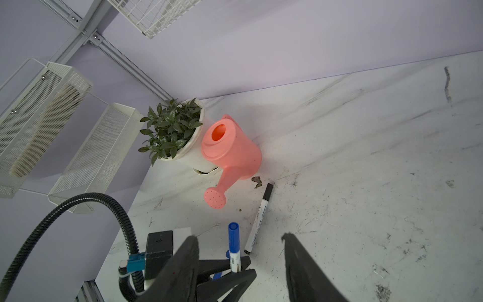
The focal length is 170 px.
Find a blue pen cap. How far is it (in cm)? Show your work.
Location: (234, 228)
Endpoints: (233, 222), (234, 252)
Apparent span = sqrt((234 - 233)^2 + (252 - 222)^2) = 30 px
Real span: about 3.5 cm
Depth = focal length * real span / apparent span = 170 * 3.5 / 30 = 19.8 cm
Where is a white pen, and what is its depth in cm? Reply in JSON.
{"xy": [250, 242], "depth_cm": 33.6}
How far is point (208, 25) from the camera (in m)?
0.41
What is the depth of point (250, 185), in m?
0.41
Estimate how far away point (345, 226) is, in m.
0.28
